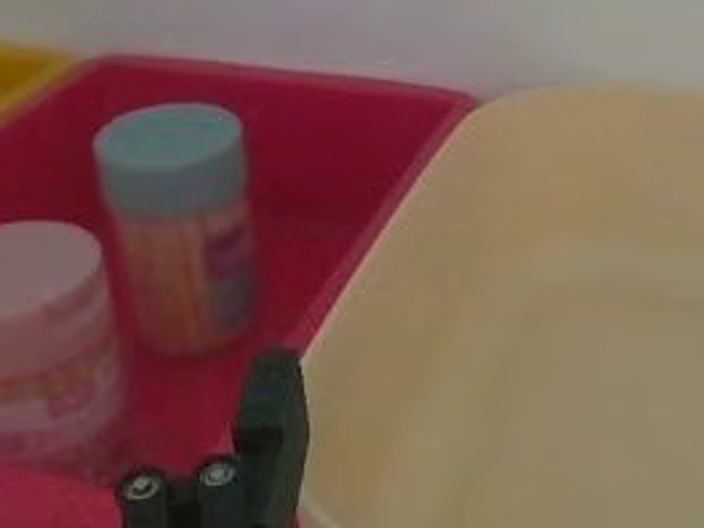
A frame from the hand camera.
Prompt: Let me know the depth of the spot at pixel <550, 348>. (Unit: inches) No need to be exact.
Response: 15

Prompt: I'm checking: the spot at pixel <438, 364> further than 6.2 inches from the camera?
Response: Yep

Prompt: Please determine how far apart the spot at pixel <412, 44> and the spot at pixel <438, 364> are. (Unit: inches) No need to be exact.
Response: 5

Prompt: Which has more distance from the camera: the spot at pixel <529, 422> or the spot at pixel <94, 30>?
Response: spot at pixel <94, 30>

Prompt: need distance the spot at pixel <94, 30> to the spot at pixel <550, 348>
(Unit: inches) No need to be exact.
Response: 10

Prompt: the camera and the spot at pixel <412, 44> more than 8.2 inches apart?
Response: Yep

